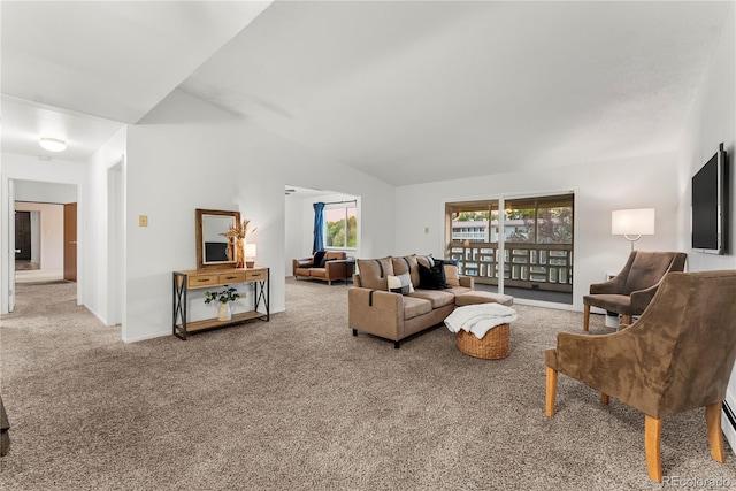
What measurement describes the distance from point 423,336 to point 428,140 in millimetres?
2838

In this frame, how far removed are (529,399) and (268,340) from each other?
2.65 metres

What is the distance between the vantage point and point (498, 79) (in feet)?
10.6

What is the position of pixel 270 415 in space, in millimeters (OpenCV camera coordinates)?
(-635, 1113, 2172)

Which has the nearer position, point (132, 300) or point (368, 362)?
point (368, 362)

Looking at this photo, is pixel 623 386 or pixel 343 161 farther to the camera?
pixel 343 161

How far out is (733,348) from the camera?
5.39 ft

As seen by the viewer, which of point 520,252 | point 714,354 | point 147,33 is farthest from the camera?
point 520,252

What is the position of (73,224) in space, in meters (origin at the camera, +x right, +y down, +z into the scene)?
(-6.68, -0.47, 7.52)

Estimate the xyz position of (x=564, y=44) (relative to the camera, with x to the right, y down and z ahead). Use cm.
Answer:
(156, -160, 264)

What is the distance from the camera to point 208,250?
424cm

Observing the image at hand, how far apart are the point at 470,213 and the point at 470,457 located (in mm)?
5190

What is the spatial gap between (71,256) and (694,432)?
10.6 metres

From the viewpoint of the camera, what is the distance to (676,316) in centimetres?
150

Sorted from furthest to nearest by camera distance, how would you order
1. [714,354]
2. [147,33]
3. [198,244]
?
[198,244], [147,33], [714,354]

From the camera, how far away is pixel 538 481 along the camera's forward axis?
159cm

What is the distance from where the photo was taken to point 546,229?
5555mm

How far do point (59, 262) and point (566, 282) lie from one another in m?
13.8

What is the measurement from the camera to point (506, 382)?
2.67 meters

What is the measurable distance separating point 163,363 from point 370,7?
3.46 metres

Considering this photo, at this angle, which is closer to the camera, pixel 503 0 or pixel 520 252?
pixel 503 0

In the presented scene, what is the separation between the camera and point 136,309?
374 cm

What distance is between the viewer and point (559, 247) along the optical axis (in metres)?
5.42
